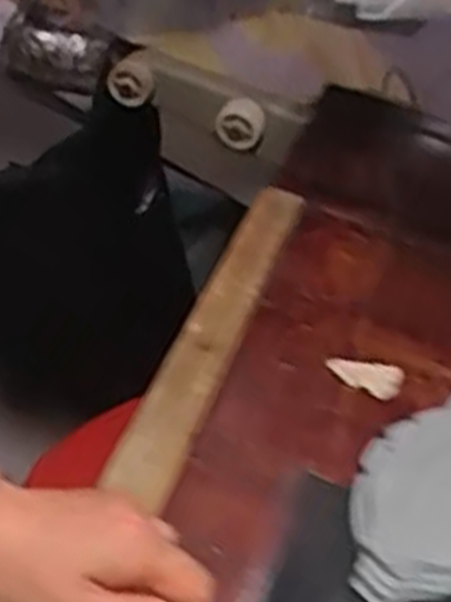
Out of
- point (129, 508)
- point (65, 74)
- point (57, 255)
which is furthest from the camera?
point (57, 255)

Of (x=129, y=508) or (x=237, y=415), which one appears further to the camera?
(x=237, y=415)

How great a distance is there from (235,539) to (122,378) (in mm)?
567

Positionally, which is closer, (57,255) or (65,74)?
(65,74)

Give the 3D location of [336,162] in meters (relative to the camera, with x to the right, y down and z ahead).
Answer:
(0.095, -0.119, 0.866)

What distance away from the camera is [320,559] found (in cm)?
53.9

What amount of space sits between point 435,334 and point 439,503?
0.154m

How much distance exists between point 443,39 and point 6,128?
83.8 centimetres

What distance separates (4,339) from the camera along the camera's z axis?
115.4cm

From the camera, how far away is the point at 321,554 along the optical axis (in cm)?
54.3

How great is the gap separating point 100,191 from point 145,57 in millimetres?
163

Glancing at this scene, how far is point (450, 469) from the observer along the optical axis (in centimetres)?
58.8

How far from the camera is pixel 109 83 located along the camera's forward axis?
2.954 feet

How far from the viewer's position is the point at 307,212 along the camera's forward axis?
0.748 metres

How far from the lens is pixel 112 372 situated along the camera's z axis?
1.096 metres

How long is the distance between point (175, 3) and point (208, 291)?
2.185 feet

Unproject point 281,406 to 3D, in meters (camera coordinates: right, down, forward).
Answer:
(0.033, 0.063, 0.618)

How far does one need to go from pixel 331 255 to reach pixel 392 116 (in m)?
0.215

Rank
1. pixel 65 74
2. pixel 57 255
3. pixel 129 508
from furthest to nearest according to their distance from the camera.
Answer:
pixel 57 255
pixel 65 74
pixel 129 508

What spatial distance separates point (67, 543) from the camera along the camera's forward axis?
0.431 meters

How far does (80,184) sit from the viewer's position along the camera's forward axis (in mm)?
1016

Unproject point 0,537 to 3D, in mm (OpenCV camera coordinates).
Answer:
(-97, 102, 436)
